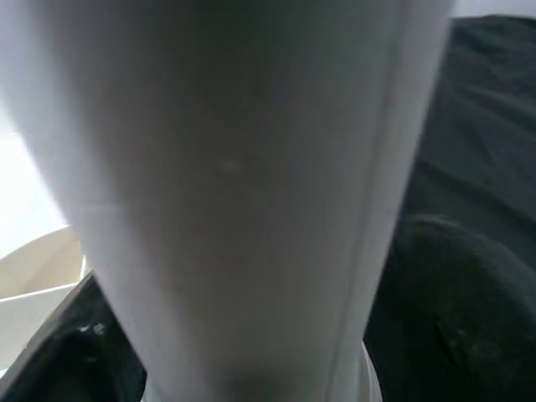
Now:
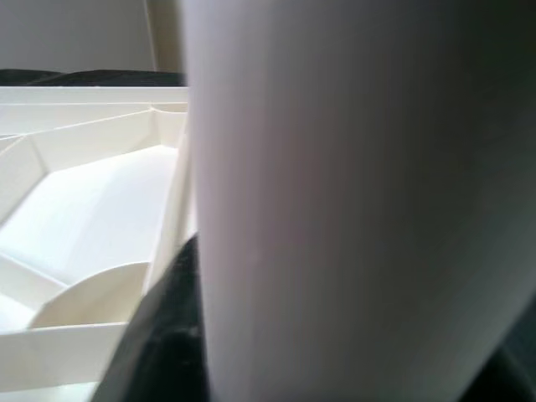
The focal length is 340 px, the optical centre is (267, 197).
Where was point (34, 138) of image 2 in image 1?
out of view
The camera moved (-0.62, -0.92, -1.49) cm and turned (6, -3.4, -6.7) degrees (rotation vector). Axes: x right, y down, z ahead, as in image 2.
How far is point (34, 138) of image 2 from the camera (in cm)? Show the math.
Same point in image 1: out of view, so can't triangulate
Depth ≈ 23.0 cm
